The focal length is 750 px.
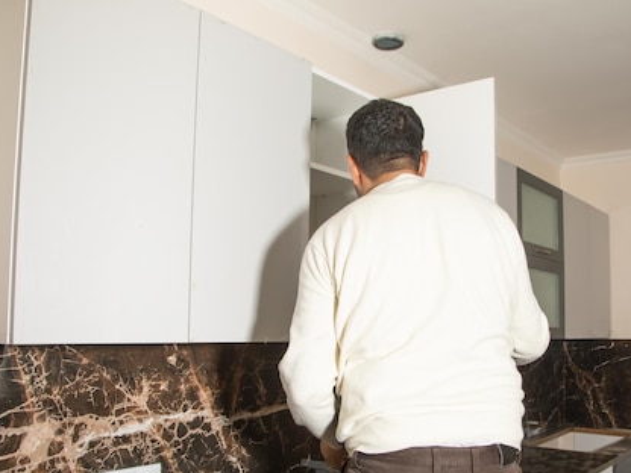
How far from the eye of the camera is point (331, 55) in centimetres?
254

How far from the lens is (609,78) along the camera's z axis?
9.72 ft

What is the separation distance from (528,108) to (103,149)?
8.00 feet

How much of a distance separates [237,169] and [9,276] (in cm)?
57

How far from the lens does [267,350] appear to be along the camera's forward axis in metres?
2.17

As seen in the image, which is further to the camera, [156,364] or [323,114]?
[323,114]

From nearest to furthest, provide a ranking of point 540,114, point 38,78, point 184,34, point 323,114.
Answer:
1. point 38,78
2. point 184,34
3. point 323,114
4. point 540,114

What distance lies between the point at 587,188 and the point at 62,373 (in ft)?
11.3

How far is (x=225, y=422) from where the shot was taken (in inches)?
78.2

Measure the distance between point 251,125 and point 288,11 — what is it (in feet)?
2.49

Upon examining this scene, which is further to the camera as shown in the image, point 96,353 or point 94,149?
point 96,353

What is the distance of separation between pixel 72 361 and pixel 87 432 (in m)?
0.16

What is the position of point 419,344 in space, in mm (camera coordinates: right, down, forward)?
(180, 188, 1289)

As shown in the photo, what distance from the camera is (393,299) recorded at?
4.34ft

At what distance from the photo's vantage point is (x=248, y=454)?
6.71 feet

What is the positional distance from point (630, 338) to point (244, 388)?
277 cm

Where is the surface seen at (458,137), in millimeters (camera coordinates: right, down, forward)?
(394, -273, 2035)

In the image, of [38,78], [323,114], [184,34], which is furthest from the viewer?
[323,114]

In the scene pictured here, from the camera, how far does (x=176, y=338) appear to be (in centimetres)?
152

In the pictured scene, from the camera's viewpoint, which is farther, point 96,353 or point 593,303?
point 593,303

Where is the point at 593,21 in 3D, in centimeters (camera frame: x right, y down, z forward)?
(93, -71, 243)

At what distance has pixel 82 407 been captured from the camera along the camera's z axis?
5.35ft

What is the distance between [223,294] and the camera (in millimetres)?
1622
